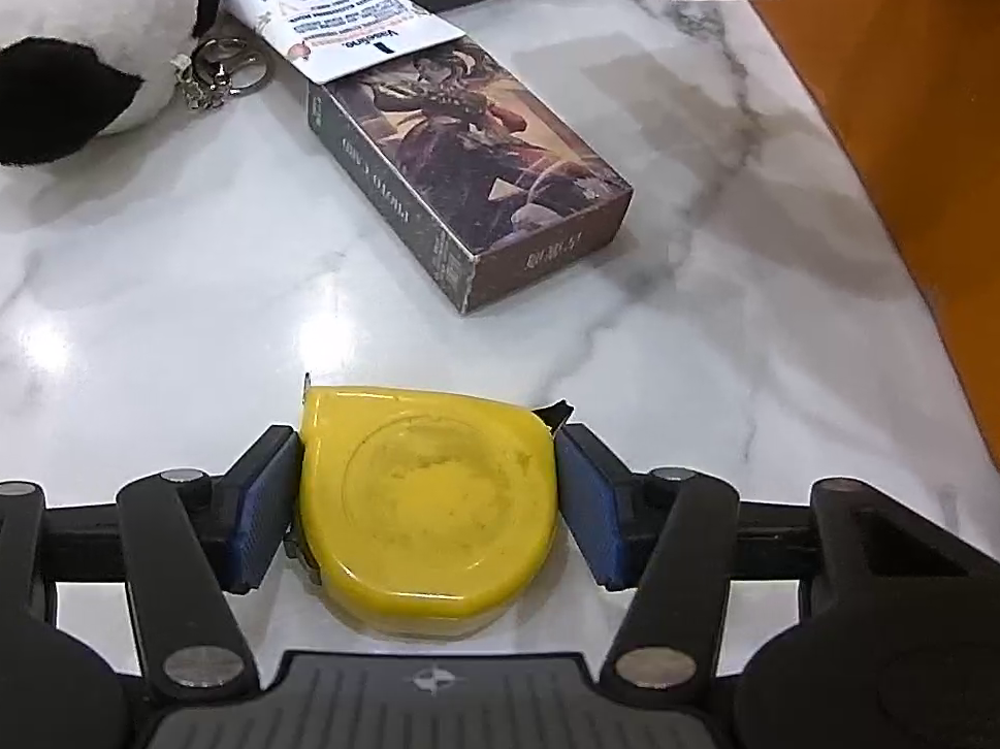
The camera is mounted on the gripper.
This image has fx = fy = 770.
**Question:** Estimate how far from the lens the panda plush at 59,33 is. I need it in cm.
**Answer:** 18.0 cm

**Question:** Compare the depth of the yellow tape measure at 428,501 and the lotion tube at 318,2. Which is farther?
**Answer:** the lotion tube

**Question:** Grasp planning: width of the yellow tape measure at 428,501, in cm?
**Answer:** 4.7 cm

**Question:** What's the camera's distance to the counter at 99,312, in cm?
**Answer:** 18.7 cm

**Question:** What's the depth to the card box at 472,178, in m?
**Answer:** 0.201 m

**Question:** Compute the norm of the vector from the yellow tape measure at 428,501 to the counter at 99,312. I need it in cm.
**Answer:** 10.6 cm

